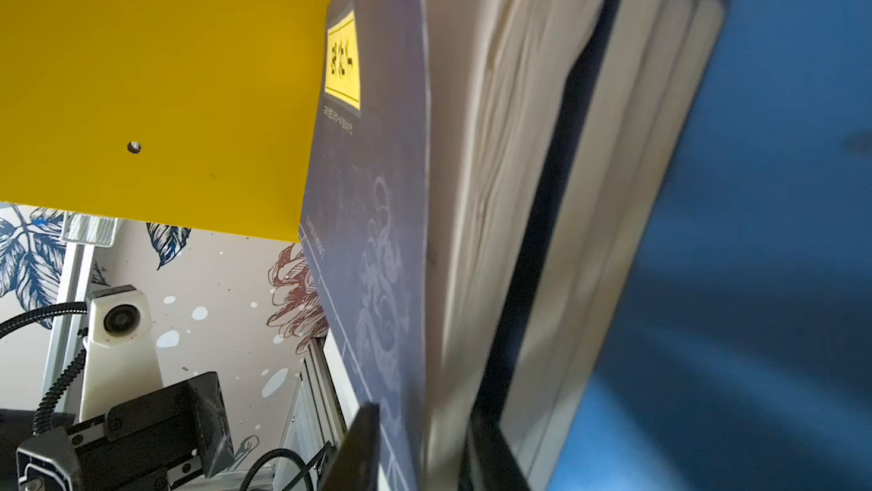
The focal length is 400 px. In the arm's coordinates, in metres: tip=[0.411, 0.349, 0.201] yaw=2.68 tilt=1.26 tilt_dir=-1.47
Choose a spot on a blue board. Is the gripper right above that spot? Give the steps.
Blue board: pixel (788, 416)
Where the gripper would land: (419, 420)
Offset right in the picture ≈ 0.057 m
Offset up in the picture ≈ 0.000 m
Picture right, in the arm's axes = (cos(yaw), sin(yaw)) = (cos(2.68), sin(2.68)) = (-0.895, 0.445)
Picture up, in the arm's axes = (-sin(yaw), cos(yaw)) = (-0.445, -0.895)
Move = offset right × picture right + offset up × picture up = 0.057 × (-0.895, 0.445) + 0.000 × (-0.445, -0.895) = (-0.051, 0.025) m
Goal = tip + move = (0.411, 0.349) + (-0.051, 0.025) = (0.360, 0.374) m
Length of the move = √((-0.051)² + 0.025²) = 0.057 m
Lined up (within 0.02 m)? 0.057 ≥ 0.02, so no
